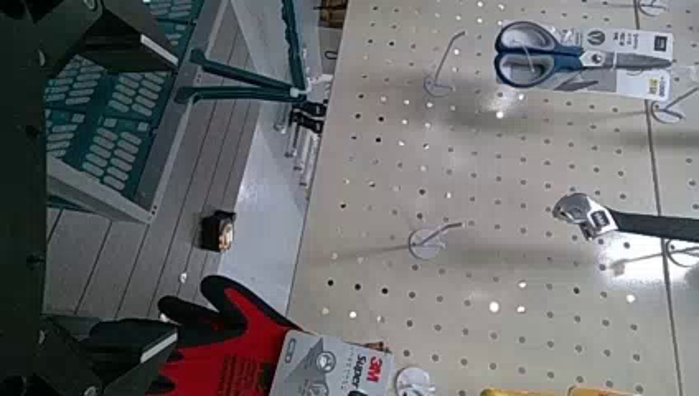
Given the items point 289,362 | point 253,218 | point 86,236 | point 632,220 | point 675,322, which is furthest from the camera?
point 253,218

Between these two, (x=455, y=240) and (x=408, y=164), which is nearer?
(x=455, y=240)

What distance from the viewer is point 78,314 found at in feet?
1.450

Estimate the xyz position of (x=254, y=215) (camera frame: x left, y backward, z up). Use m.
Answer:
(0.573, -2.122, -0.090)

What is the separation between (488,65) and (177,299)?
447mm

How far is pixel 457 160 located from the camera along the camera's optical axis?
16.58 inches

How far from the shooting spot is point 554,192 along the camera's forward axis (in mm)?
410

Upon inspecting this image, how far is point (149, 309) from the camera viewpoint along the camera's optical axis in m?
0.594

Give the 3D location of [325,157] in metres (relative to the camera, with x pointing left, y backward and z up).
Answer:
(0.030, -0.422, 0.050)

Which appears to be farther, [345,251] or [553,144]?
[553,144]

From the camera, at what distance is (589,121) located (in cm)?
43.8

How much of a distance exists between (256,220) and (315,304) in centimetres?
184.5

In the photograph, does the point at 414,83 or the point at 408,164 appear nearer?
the point at 408,164

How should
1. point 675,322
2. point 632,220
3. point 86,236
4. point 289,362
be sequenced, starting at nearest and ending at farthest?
point 289,362, point 632,220, point 675,322, point 86,236

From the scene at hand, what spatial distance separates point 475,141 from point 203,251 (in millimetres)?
605

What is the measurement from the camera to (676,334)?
1.193 ft

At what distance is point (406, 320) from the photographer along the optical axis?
14.42 inches

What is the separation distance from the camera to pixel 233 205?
89.0 cm

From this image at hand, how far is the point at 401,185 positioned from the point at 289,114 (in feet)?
8.503

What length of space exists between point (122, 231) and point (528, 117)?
568 mm

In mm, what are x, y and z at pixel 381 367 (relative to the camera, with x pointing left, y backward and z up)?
(-23, -270, -127)

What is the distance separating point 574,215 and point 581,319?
133 millimetres

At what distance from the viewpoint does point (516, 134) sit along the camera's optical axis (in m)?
0.432
